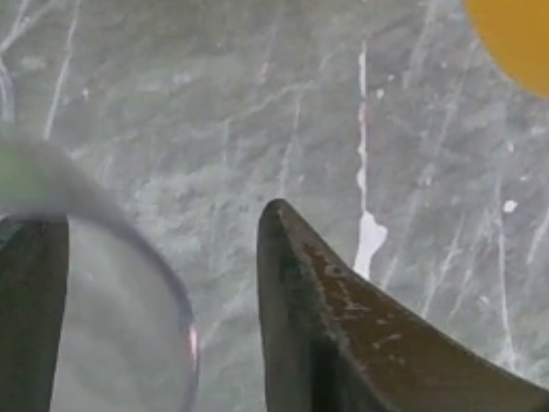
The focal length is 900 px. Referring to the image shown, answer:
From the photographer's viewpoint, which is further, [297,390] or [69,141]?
[69,141]

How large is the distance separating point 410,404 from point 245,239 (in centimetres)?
31.2

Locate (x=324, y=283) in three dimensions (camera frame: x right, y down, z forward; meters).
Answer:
(0.005, 0.008, 0.103)

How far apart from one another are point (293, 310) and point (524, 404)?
3.6 cm

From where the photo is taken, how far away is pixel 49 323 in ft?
0.42

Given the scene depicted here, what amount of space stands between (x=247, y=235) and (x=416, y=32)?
117 mm

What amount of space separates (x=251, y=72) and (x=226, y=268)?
0.269 ft

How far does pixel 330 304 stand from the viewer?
0.10m

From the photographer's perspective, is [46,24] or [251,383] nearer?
[46,24]

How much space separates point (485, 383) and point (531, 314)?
0.41 m

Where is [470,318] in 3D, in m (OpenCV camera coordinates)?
(0.093, 0.053, 0.451)

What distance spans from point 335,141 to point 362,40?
0.147 feet

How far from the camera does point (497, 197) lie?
44.2 cm

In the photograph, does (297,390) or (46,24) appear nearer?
(297,390)

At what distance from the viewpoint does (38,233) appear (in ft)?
0.39

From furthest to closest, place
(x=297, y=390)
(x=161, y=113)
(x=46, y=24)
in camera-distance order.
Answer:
(x=161, y=113), (x=46, y=24), (x=297, y=390)

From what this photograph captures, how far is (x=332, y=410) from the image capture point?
7.4cm

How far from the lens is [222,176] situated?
36.9cm

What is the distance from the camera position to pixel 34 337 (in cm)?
11.6

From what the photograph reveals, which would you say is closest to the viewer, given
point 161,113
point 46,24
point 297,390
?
point 297,390

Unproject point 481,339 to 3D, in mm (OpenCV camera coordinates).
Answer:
(99, 63, 456)

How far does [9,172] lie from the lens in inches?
12.86

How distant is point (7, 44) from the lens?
1.036ft
